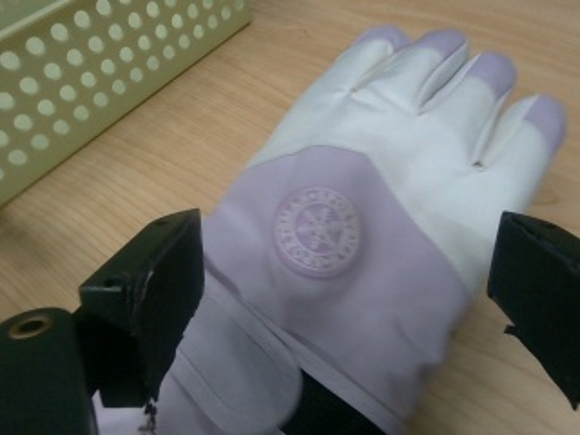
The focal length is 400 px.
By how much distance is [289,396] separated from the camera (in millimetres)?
113

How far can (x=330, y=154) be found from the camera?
13.6cm

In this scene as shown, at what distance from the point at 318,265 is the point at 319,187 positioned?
26mm

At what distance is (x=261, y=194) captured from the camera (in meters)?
0.142

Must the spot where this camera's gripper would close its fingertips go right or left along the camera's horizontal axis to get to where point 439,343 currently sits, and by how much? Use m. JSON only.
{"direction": "right", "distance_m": 0.030}

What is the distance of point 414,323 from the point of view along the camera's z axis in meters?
0.115

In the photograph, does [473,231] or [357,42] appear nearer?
[473,231]

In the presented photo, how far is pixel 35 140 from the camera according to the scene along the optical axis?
0.774ft

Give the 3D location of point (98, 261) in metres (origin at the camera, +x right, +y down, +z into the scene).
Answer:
(-0.102, 0.024, 0.214)

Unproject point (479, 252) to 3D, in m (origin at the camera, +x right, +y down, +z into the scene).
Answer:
(0.061, 0.011, 0.124)

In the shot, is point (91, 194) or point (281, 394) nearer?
point (281, 394)

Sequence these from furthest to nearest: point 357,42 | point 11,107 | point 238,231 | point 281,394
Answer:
point 11,107, point 357,42, point 238,231, point 281,394

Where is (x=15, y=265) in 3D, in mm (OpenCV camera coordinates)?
(-148, 26, 218)

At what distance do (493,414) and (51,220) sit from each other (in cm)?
24.6

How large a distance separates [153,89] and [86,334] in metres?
0.253

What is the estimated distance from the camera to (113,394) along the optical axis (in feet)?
0.232

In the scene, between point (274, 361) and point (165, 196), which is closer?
point (274, 361)

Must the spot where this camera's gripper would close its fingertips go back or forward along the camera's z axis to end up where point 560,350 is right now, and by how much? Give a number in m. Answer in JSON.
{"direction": "back", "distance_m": 0.041}

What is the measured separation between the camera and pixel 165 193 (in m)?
0.237

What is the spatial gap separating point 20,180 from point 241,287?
18.9 centimetres

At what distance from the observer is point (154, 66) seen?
0.912ft

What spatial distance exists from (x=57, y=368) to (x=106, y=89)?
243 millimetres

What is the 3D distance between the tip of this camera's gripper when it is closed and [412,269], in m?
0.028

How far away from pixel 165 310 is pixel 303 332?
0.051 meters

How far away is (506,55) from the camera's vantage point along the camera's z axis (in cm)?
27.7

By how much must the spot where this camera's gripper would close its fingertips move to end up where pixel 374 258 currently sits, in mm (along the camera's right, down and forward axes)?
(13, 7, 14)

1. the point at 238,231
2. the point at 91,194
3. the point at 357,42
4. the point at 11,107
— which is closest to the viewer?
the point at 238,231
